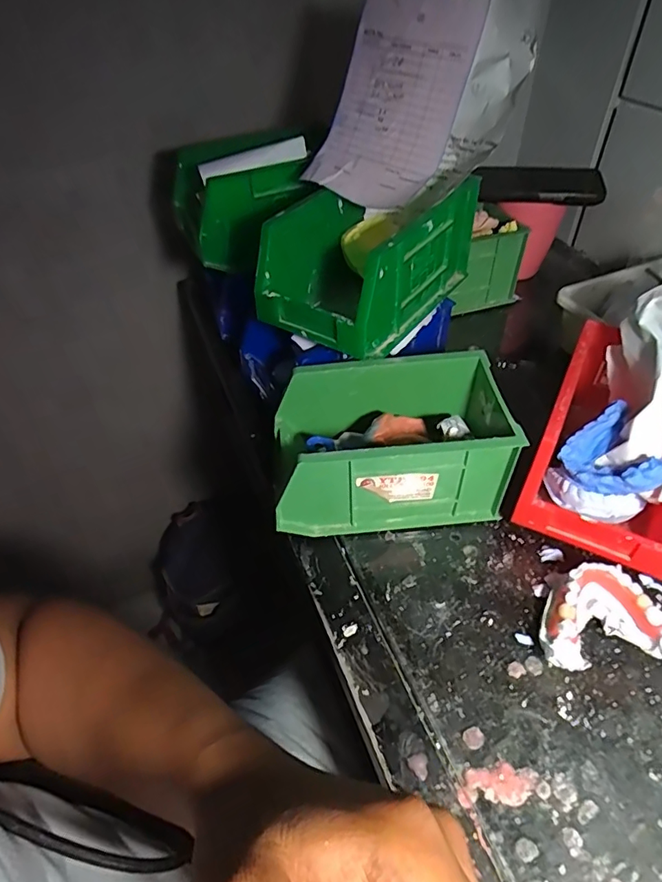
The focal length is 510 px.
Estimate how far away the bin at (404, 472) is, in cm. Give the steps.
Endpoints: (277, 440), (528, 440)
True size ≈ 19.0 cm
Size in pixels = 528 - 277 = 251 px
Distance from the camera = focal length · true size / size in pixels = 510 · 19.0 / 251 = 38.6 cm
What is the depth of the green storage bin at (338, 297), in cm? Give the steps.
Endpoints: (255, 267), (468, 267)
True size ≈ 16.9 cm
Size in pixels = 468 - 255 = 213 px
Distance from the camera = focal length · true size / size in pixels = 510 · 16.9 / 213 = 40.5 cm
